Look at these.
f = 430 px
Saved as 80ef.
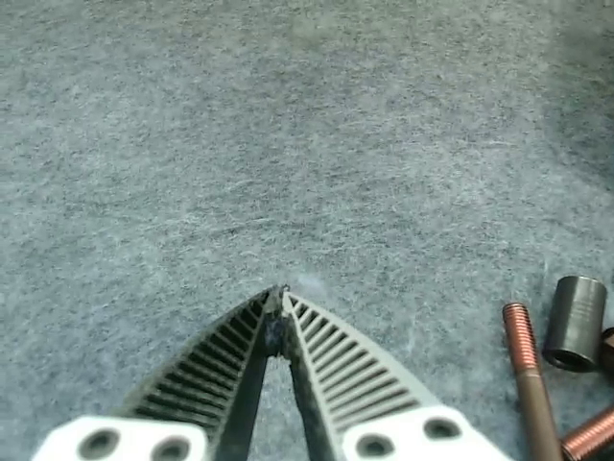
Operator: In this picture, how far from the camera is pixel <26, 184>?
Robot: 22.7cm.
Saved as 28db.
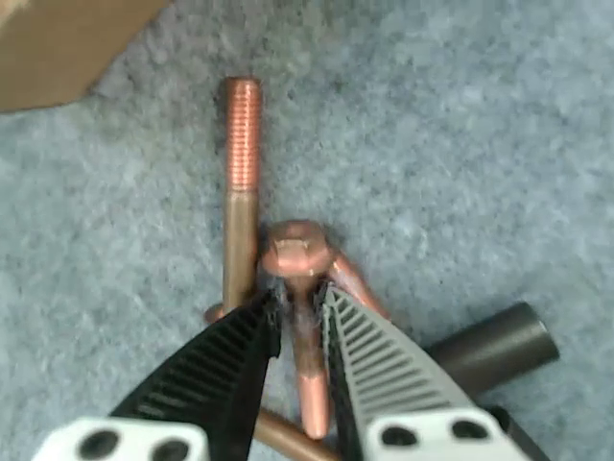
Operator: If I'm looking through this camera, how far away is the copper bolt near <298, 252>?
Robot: 11.1cm.
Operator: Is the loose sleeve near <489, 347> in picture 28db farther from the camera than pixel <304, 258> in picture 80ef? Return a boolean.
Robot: False
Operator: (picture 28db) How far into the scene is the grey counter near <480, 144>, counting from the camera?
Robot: 11.5cm.
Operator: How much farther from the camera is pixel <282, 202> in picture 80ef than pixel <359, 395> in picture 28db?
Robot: 12.9cm.
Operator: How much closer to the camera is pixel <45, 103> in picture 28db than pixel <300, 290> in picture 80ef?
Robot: 9.1cm.
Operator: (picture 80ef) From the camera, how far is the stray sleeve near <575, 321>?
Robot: 16.4cm.
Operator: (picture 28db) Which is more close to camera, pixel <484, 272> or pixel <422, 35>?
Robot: Pixel <422, 35>.
